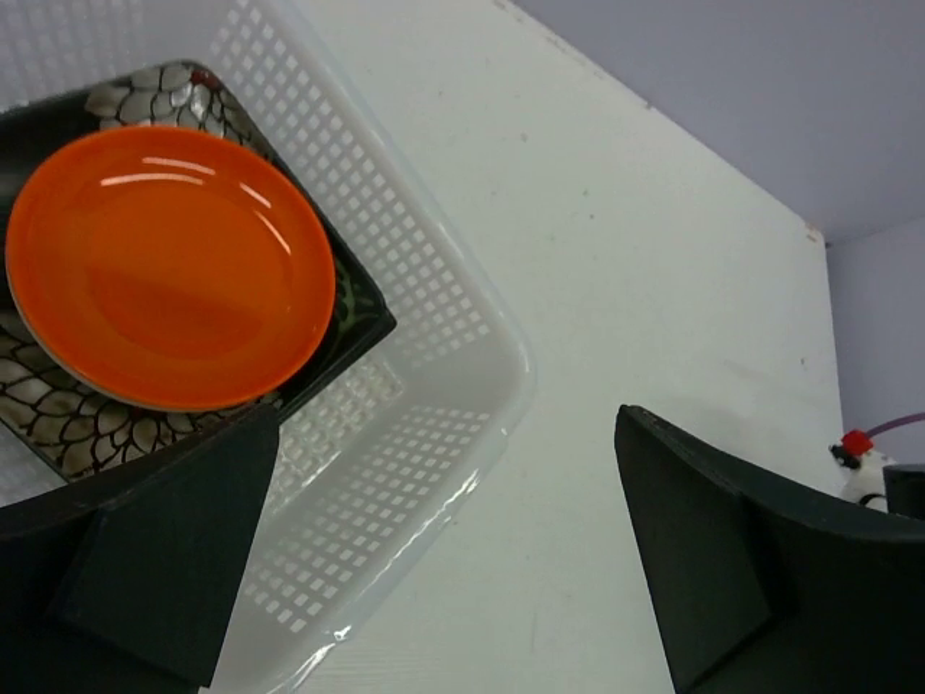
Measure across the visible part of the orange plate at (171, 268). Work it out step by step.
Physical span ≈ 14.2 cm
Opposite edges: (171, 127), (171, 411)
Span in the image = 411 − 127 = 284 px
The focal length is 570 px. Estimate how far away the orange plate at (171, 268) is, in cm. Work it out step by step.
Depth = focal length × physical span ÷ span in the image = 570 × 14.2 ÷ 284 = 28.5 cm
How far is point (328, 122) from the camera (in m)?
0.333
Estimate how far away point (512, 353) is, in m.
0.357
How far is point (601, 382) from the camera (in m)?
0.546
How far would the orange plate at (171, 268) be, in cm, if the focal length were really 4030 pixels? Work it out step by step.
Depth = focal length × physical span ÷ span in the image = 4030 × 14.2 ÷ 284 = 201.5 cm
